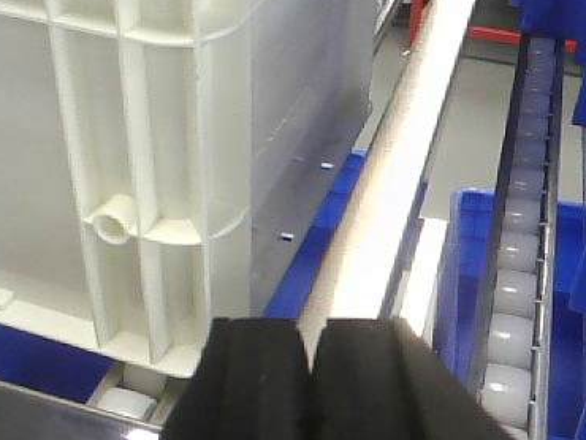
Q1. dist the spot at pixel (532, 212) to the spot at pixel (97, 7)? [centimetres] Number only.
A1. 32.0

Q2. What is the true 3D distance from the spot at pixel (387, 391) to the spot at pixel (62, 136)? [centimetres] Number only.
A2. 25.6

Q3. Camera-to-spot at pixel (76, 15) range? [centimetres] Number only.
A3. 28.0

